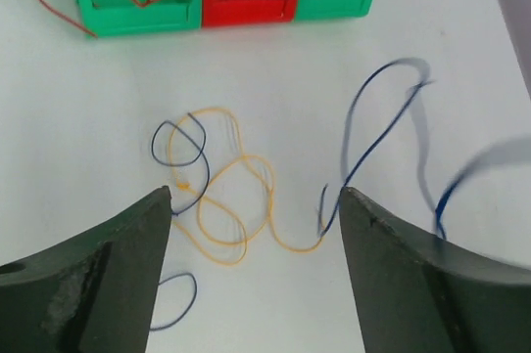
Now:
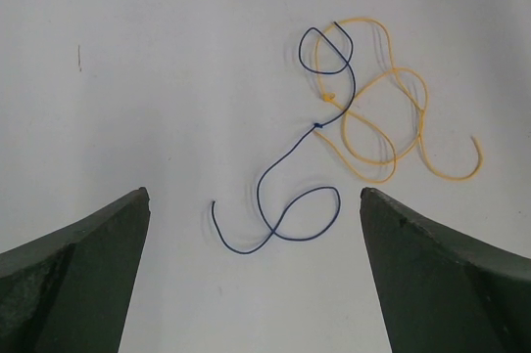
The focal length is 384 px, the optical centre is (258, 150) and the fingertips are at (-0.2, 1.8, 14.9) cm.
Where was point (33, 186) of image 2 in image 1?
out of view
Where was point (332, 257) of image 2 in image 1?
[190, 343]
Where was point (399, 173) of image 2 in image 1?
[250, 252]
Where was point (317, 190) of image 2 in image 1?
[174, 278]
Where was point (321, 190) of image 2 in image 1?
[178, 277]
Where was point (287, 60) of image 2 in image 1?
[143, 152]
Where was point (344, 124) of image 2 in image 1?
[199, 210]
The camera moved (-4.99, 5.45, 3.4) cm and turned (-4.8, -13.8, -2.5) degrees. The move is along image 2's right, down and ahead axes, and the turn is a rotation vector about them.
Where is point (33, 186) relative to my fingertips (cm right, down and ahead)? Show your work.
In image 1: out of view, so can't triangulate
Depth: about 32.4 cm
Right of the camera = (x - centre x) * depth / focal length = (33 - 258) * 32.4 / 384 = -19.0 cm
Down from the camera = (y - centre y) * depth / focal length = (186 - 150) * 32.4 / 384 = 3.0 cm
Offset = (right, down, depth) - fingertips = (-19.0, 3.0, 32.4) - (-0.2, 1.8, 14.9) = (-18.8, 1.2, 17.5) cm
Between the fingers? no
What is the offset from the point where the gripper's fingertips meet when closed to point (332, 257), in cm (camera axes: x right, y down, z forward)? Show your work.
In image 1: (190, 343)
Lens distortion: small
With the camera's turn undone = (190, 343) rotated by (4.8, 13.8, 2.5) degrees = (277, 301)
Shift in x = 277 - 332 = -55 px
Pixels from centre = 277 - 258 = 19 px
Depth = (focal length * move right - pixels from centre * move ahead) / shift = (384 * (-4.99) - 19 * 3.4) / (-55) = (-1916.16 - 64.6) / (-55) = -1980.76 / (-55) = 36.0 cm
Right of the camera = (x - centre x) * depth / focal length = (332 - 258) * 36.0 / 384 = 6.9 cm
Down from the camera = (y - centre y) * depth / focal length = (257 - 150) * 36.0 / 384 = 10.0 cm
Offset = (right, down, depth) - fingertips = (6.9, 10.0, 36.0) - (-0.2, 1.8, 14.9) = (7.1, 8.2, 21.1) cm
Between the fingers? no
